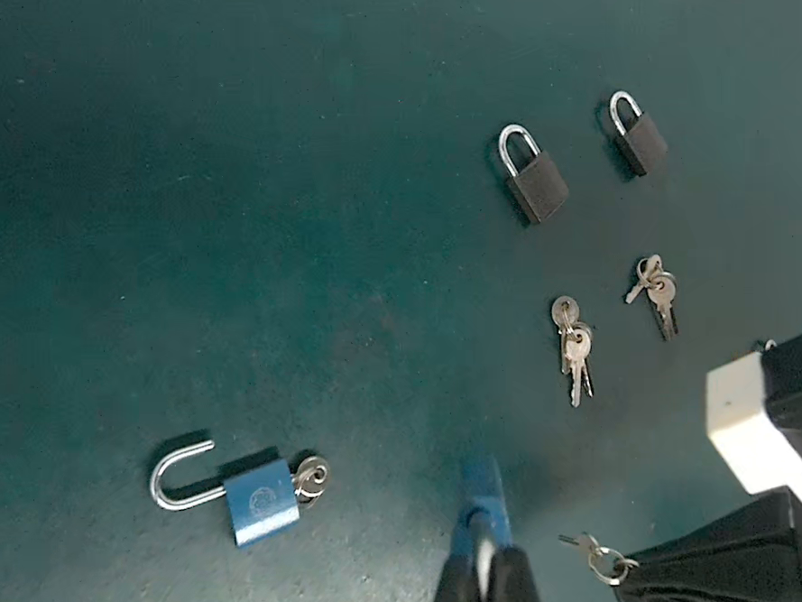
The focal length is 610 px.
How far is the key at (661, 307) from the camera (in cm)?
36.6
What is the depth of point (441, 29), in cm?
33.1
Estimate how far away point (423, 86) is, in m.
0.318
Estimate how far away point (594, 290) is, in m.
0.362
